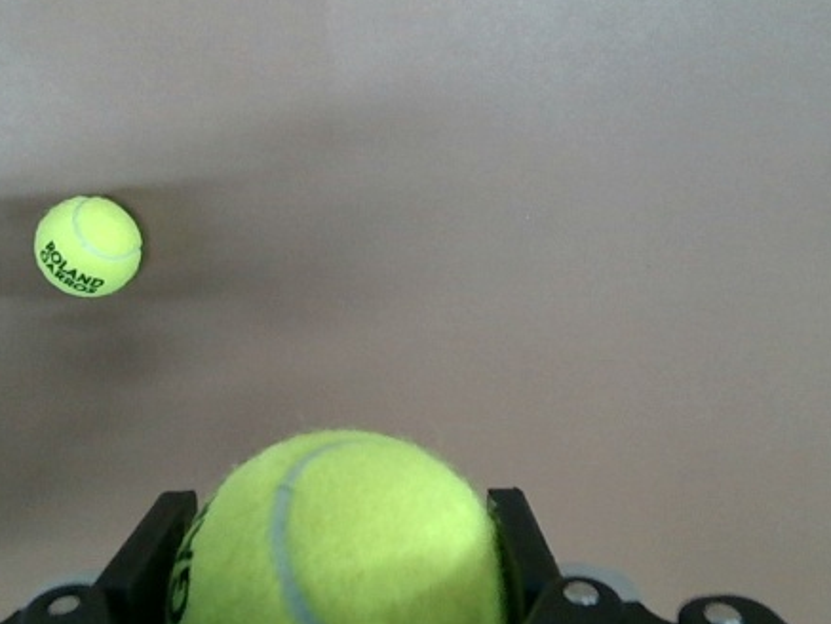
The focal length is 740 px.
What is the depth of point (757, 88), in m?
0.48
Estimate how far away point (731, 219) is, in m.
0.50
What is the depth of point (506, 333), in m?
0.53
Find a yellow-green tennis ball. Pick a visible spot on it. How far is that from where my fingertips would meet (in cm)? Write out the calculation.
Where the fingertips would meet: pixel (341, 518), depth: about 16.4 cm
Yellow-green tennis ball: pixel (337, 575), depth: about 10.9 cm
Ahead = object depth - fingertip depth = 10.9 - 16.4 = -5.5 cm
Right of the fingertips: about 0.3 cm
Down from the fingertips: about -1.1 cm
Straight-line distance = sqrt(ahead^2 + right^2 + down^2) = sqrt((-5.5)^2 + 0.3^2 + (-1.1)^2) = 5.6 cm
